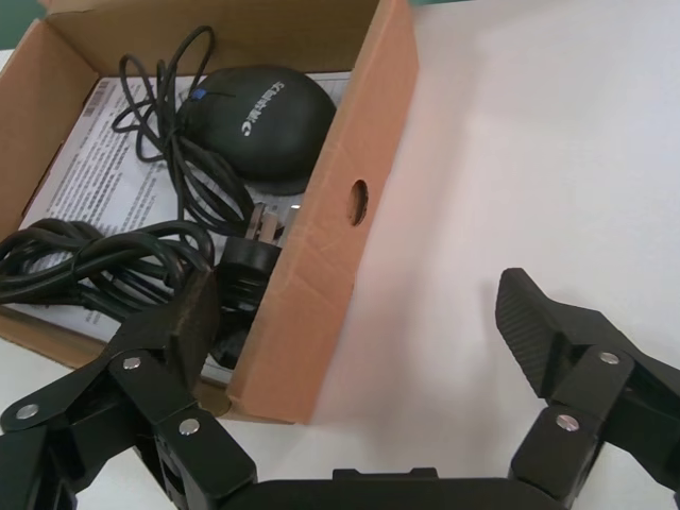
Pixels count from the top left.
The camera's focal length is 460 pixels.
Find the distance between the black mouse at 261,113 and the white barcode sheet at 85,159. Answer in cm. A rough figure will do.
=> 16
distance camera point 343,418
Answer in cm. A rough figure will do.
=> 19
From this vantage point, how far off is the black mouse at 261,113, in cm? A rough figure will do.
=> 21
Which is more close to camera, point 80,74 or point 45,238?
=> point 45,238
